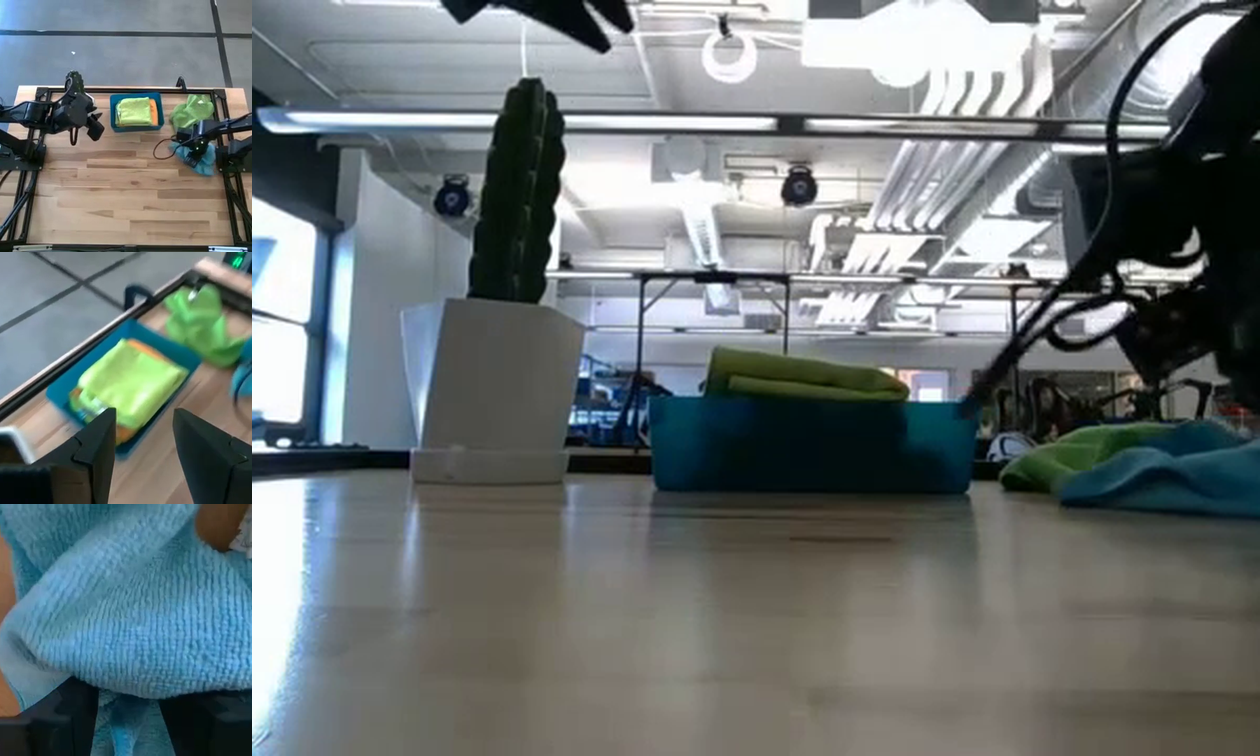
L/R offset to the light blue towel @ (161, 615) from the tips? Maybe 0.8 centimeters to the right.
